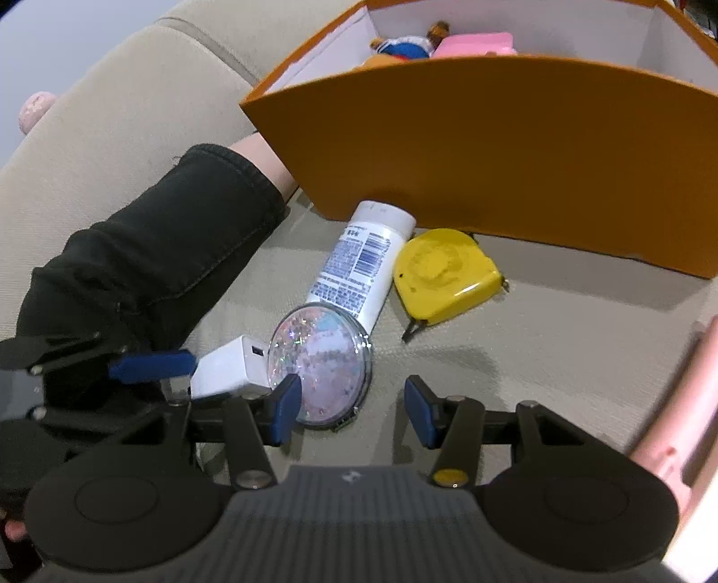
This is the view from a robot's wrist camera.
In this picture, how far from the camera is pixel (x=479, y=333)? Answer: Maybe 6.4 in.
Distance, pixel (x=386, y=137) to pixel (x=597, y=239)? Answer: That's roughly 4.7 in.
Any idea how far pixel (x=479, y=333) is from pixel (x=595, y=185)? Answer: About 3.7 in.
